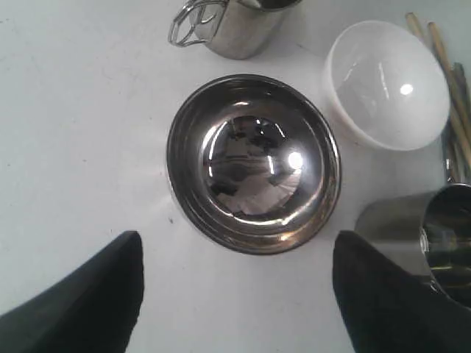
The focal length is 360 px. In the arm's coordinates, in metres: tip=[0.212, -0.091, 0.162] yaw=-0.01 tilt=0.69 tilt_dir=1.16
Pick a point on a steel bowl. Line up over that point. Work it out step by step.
Steel bowl: pixel (254, 157)
Going straight down, the gripper lands at: (169, 258)
Offset right in the image ≈ 0.057 m
Offset up in the image ≈ 0.074 m
Image right, in the arm's axes = (cos(yaw), sin(yaw)) = (cos(-0.01), sin(-0.01)) = (1.000, -0.010)
Image up, in the arm's axes = (-sin(yaw), cos(yaw)) = (0.010, 1.000)
Move = offset right × image right + offset up × image up = 0.057 × (1.000, -0.010) + 0.074 × (0.010, 1.000) = (0.058, 0.073) m
Target = tip + move = (0.212, -0.091) + (0.058, 0.073) = (0.270, -0.018) m
Distance to move = √(0.058² + 0.073²) = 0.093 m
Already lined up (within 0.02 m)? 0.093 ≥ 0.02, so no
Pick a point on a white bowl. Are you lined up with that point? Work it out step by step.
White bowl: pixel (385, 84)
Going straight down, the gripper lands at: (169, 258)
Offset right in the image ≈ 0.203 m
Offset up in the image ≈ 0.167 m
Image right, in the arm's axes = (cos(yaw), sin(yaw)) = (cos(-0.01), sin(-0.01)) = (1.000, -0.010)
Image up, in the arm's axes = (-sin(yaw), cos(yaw)) = (0.010, 1.000)
Move = offset right × image right + offset up × image up = 0.203 × (1.000, -0.010) + 0.167 × (0.010, 1.000) = (0.205, 0.165) m
Target = tip + move = (0.212, -0.091) + (0.205, 0.165) = (0.417, 0.074) m
Distance to move = √(0.205² + 0.165²) = 0.263 m
Lined up (within 0.02 m)? 0.263 ≥ 0.02, so no
